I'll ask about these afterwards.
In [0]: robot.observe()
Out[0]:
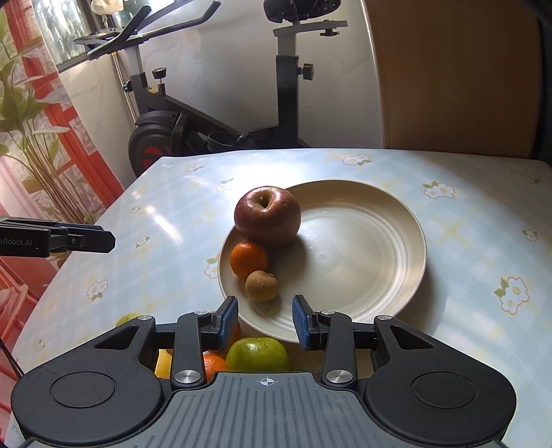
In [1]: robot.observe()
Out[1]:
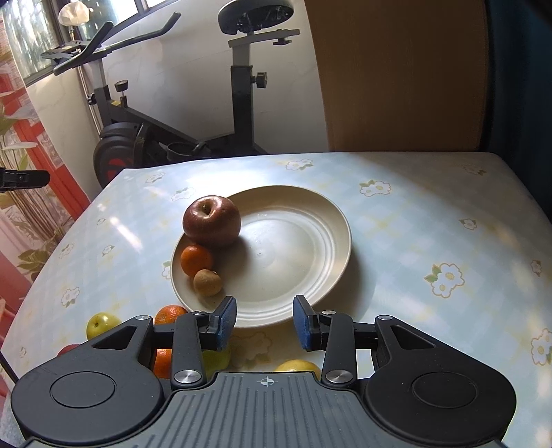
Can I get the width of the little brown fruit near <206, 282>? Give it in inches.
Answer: That'd be about 1.2 inches.
